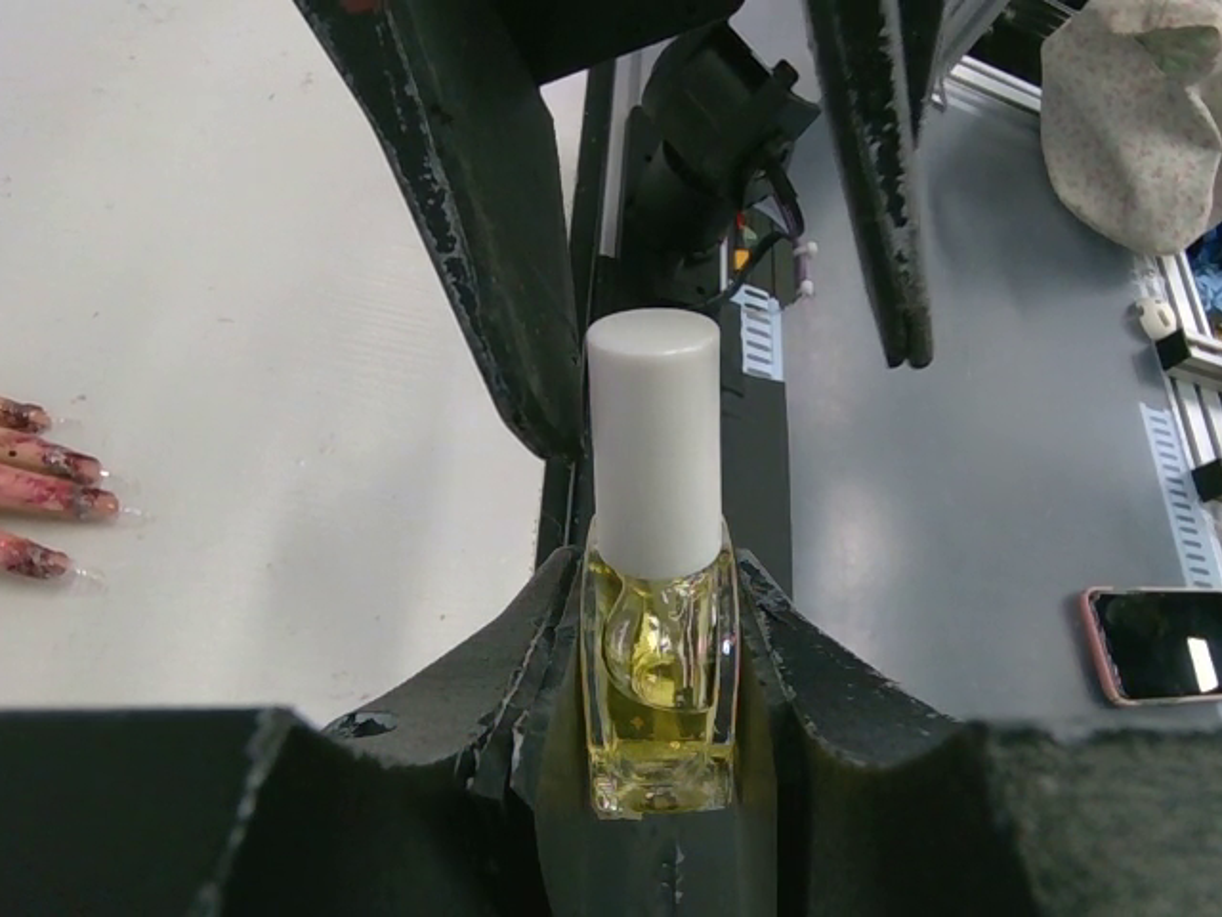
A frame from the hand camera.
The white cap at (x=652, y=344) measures 1.6 centimeters across.
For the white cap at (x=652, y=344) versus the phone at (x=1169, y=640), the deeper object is the phone.
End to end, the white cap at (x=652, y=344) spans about 3.6 centimeters.
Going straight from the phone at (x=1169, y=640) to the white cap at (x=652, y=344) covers 59.9 centimeters.
